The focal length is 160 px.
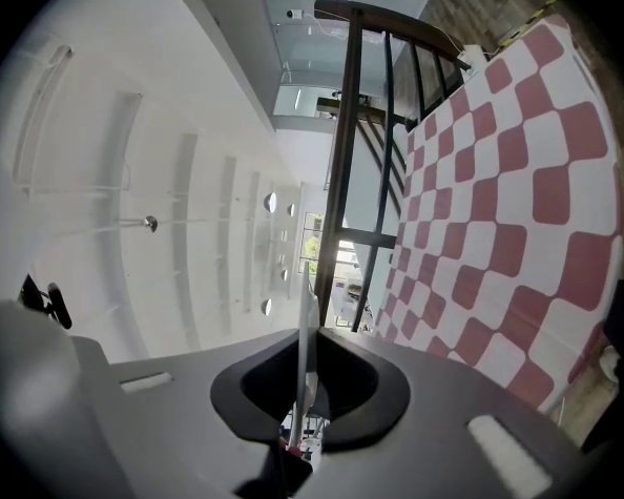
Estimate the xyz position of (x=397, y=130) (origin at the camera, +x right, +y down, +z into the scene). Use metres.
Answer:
(1.222, -1.712, 1.809)

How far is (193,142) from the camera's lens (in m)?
2.339

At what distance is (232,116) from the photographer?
1.952 metres

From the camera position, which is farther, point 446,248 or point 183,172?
point 183,172

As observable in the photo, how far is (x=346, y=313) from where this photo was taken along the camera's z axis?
19.865ft

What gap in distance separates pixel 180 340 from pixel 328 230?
13.324 ft

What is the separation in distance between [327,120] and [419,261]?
3.496 metres

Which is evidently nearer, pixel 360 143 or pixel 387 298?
pixel 387 298

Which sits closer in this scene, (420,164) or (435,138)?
(435,138)

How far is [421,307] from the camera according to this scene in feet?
1.233

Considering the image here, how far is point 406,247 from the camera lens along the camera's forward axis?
1.642 ft

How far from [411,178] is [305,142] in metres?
3.423

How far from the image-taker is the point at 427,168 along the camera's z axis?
405 millimetres

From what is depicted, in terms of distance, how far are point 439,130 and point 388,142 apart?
1.074 feet

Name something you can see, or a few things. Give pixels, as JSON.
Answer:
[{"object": "plate", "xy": [302, 345]}, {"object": "cloth", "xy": [502, 217]}]

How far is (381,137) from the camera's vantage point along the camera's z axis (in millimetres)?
1913

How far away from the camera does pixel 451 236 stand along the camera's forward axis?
1.005 feet

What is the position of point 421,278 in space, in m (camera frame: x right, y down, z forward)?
(0.313, 0.085, 0.398)
